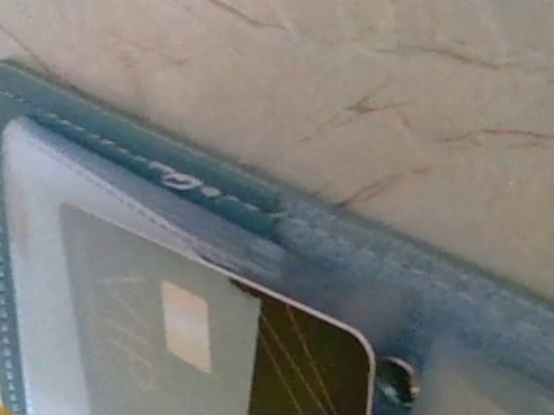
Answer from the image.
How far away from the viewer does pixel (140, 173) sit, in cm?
10
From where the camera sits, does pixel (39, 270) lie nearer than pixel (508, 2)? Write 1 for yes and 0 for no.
0
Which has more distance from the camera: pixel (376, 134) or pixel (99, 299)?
pixel (99, 299)
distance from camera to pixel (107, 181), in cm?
10
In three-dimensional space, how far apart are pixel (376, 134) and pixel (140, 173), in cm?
3
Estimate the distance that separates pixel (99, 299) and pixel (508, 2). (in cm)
7
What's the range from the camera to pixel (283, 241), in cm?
9
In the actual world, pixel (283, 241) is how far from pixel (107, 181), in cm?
3
